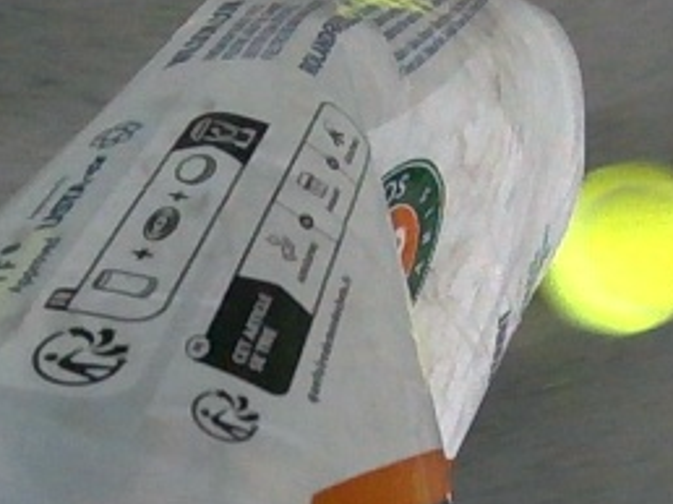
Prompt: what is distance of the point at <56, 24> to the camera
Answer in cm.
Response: 32.8 cm or so.

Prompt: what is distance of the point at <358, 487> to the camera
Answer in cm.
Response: 7.5 cm or so.

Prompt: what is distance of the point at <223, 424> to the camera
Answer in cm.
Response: 7.3 cm or so.

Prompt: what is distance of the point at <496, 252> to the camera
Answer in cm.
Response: 17.6 cm or so.

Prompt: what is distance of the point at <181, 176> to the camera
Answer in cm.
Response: 10.0 cm or so.

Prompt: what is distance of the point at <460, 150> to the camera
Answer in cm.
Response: 16.6 cm or so.

